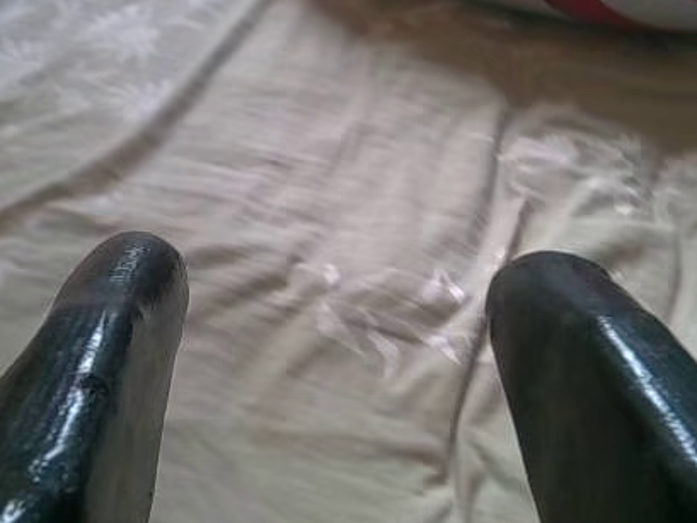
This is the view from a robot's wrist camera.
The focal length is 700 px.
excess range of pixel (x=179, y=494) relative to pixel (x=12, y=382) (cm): 32.0
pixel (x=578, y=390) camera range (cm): 7.9
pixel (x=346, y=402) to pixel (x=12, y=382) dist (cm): 37.3
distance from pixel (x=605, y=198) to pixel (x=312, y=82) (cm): 26.6
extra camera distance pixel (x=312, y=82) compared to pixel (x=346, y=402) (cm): 18.3
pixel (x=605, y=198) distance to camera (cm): 56.8
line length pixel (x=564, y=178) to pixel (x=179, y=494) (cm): 38.8
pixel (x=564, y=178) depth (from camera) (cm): 57.6
